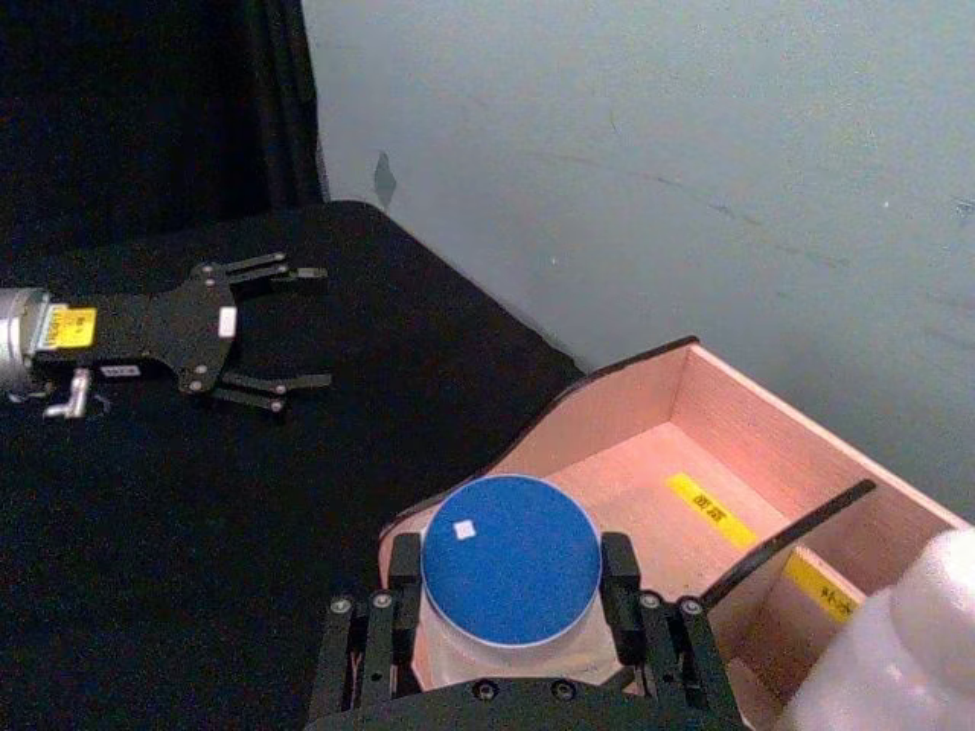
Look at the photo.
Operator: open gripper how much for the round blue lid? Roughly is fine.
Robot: ~5 centimeters
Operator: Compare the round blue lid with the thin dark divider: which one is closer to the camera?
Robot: the round blue lid
